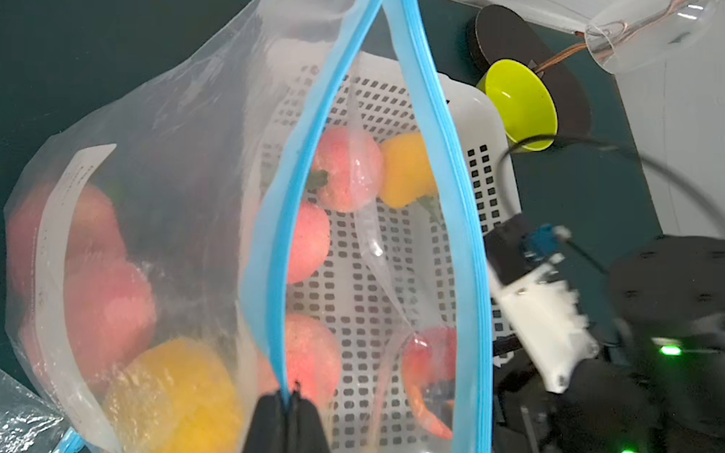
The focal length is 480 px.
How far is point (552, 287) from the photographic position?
320 millimetres

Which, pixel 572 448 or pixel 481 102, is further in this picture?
pixel 481 102

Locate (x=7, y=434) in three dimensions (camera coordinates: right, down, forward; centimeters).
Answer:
(-23.9, 13.0, 31.3)

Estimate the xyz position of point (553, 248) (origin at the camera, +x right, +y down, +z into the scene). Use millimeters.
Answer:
(116, 10, 325)

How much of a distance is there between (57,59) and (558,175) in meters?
0.61

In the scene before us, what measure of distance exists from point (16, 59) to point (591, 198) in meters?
0.70

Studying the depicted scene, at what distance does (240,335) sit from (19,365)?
1.048ft

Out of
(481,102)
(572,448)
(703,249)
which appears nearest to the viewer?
(703,249)

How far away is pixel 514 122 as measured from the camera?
0.64m

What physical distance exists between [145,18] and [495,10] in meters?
0.48

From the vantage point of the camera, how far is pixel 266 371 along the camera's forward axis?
0.09 metres

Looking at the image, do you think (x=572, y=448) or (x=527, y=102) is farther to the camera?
(x=527, y=102)

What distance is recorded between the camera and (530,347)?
313mm

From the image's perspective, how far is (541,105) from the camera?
0.64 metres

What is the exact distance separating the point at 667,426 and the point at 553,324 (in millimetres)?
65

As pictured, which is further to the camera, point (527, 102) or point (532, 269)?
point (527, 102)

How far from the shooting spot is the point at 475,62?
2.142ft

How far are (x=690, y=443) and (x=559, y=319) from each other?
7.6 centimetres

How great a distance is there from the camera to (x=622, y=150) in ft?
2.47

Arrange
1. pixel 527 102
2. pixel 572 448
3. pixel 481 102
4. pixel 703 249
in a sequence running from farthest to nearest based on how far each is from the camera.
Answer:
pixel 527 102
pixel 481 102
pixel 572 448
pixel 703 249

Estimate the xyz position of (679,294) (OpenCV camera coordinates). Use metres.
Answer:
(0.141, 0.026, 0.249)

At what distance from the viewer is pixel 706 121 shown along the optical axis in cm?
78.6

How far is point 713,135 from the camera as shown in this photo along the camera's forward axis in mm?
780
